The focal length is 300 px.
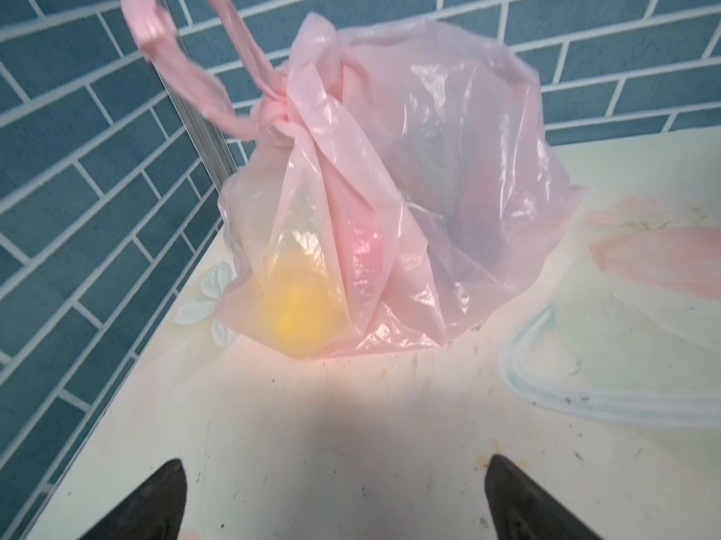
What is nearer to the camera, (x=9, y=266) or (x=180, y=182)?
(x=9, y=266)

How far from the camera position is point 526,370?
0.204 meters

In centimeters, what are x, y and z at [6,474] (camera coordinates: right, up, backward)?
(-28.4, -15.2, -20.6)

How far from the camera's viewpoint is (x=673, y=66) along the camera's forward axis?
34.6 cm

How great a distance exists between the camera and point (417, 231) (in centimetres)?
20.4

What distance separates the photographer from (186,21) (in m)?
0.338

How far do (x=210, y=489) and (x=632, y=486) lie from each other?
23.1 cm

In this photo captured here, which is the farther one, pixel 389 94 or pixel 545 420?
pixel 389 94

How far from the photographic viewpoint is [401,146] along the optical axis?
210 millimetres

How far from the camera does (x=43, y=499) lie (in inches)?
8.65

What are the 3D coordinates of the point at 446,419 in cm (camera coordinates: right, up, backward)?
(5.3, -8.8, -18.8)

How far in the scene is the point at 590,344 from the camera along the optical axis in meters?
0.211

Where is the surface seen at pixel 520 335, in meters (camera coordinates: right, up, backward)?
(0.111, -0.045, -0.221)

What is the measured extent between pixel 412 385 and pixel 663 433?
132 millimetres

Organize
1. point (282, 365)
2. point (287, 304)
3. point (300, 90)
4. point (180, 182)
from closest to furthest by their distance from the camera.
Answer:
1. point (300, 90)
2. point (287, 304)
3. point (282, 365)
4. point (180, 182)

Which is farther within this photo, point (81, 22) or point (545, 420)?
point (81, 22)

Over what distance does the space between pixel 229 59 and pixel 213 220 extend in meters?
0.204

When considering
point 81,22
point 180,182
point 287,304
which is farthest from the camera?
point 180,182

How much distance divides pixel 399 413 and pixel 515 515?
120mm

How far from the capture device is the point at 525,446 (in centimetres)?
17.3

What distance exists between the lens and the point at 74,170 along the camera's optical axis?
0.288 metres

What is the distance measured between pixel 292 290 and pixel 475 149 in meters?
0.145
